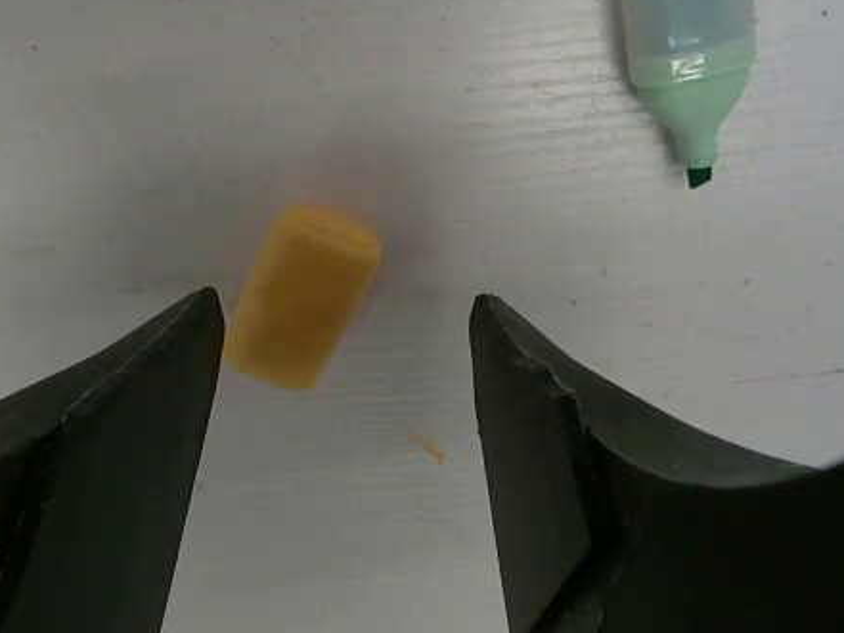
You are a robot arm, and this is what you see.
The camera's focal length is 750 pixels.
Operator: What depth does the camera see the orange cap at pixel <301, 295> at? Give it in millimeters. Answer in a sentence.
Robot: The distance from the camera to the orange cap at pixel <301, 295> is 159 mm.
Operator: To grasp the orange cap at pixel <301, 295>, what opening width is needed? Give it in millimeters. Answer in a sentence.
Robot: Edge to edge, the orange cap at pixel <301, 295> spans 24 mm.
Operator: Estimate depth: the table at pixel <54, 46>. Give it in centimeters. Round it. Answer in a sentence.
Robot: The z-distance from the camera to the table at pixel <54, 46> is 15 cm.
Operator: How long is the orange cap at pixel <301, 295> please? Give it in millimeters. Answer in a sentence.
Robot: The true length of the orange cap at pixel <301, 295>, not its pixel size, is 41 mm.
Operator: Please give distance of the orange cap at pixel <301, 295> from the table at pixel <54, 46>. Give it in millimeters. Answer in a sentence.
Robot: A straight line from the orange cap at pixel <301, 295> to the table at pixel <54, 46> would be 71 mm long.
